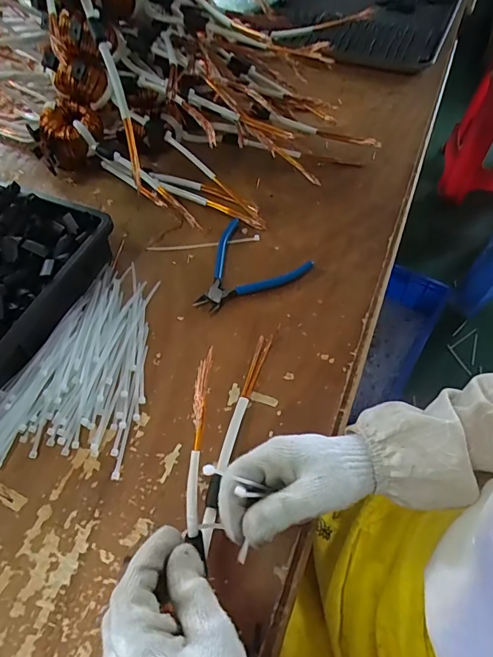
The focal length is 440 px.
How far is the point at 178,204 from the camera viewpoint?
22.71 inches

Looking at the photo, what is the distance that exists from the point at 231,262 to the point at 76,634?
408 mm

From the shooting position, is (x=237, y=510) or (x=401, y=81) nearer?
(x=237, y=510)

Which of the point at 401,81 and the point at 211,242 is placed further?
the point at 401,81

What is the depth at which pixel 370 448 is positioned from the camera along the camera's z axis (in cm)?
34.9

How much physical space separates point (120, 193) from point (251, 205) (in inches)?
7.54

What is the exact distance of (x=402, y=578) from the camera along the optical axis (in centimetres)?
41.7

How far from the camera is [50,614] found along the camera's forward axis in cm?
36.5

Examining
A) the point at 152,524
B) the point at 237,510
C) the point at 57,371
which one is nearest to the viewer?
the point at 237,510

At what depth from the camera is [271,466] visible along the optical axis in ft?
1.082

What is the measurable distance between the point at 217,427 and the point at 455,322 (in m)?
1.116

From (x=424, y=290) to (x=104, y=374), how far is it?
1.080m

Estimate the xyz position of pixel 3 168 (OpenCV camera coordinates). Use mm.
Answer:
(-378, -250, 681)

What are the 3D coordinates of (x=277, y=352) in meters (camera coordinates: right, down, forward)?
(0.034, 0.027, 0.490)

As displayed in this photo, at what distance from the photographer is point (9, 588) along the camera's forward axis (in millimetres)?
377

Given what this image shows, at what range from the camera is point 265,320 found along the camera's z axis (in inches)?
20.11

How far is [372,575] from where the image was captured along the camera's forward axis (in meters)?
0.457

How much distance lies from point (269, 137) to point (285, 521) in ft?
1.617

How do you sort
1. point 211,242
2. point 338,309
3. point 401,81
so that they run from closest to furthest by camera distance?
point 338,309, point 211,242, point 401,81

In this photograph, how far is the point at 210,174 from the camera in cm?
59.5

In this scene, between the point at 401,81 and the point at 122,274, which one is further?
the point at 401,81

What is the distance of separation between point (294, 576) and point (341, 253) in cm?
37.3

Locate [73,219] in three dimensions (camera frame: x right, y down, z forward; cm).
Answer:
(-20.9, -13.2, 52.8)
